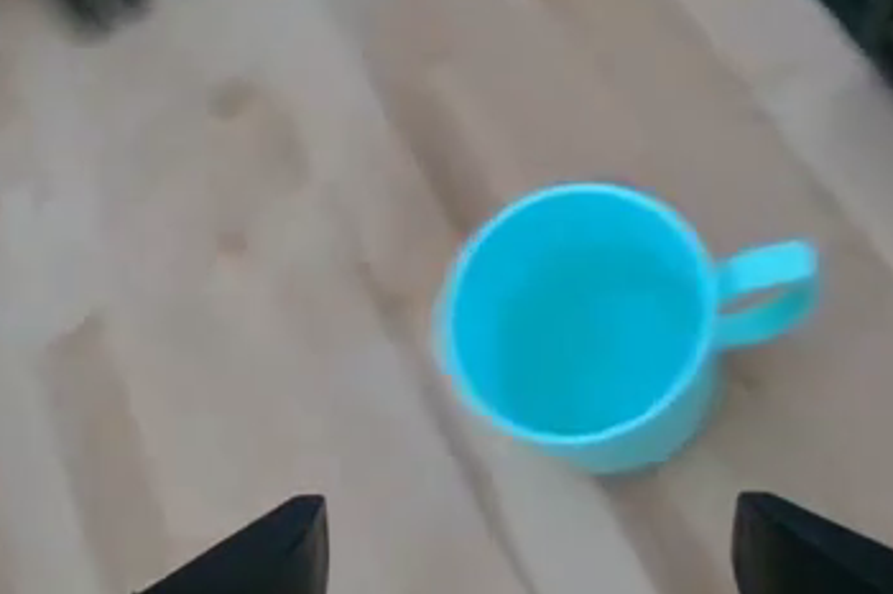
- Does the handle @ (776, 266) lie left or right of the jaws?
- Right.
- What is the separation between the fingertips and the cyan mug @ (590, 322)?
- 0.230 meters.
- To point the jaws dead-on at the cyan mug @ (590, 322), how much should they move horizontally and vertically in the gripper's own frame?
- Right by 0.042 meters and down by 0.031 meters.
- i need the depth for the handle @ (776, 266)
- 0.253 meters.
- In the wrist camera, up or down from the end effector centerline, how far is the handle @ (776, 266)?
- Up by 0.006 meters.
